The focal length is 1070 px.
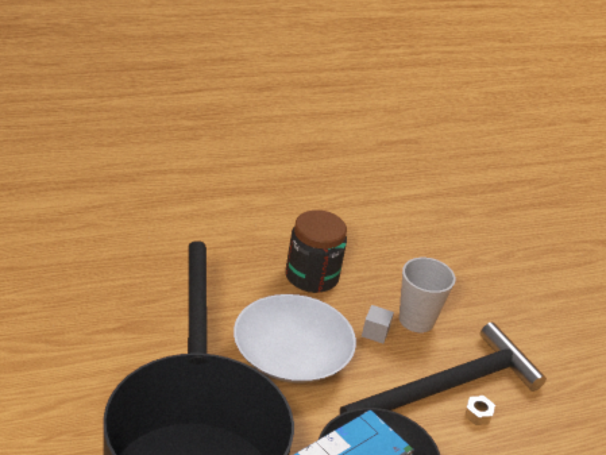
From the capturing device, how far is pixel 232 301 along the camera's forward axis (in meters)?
1.454

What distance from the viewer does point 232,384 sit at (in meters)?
1.224

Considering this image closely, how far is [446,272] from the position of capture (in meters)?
1.444

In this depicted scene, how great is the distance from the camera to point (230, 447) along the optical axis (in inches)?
49.15

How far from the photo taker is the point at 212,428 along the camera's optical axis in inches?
49.91

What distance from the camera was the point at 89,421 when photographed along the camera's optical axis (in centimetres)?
125.7

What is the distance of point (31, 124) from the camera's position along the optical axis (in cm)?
172.1

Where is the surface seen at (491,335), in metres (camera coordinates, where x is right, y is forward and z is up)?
(0.255, 1.436, -0.146)

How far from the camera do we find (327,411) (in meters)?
1.319

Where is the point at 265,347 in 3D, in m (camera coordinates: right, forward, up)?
(-0.049, 1.386, -0.156)

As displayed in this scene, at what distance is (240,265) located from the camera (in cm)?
151.7

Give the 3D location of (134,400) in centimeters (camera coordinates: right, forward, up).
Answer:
(-18.8, 119.6, -19.2)
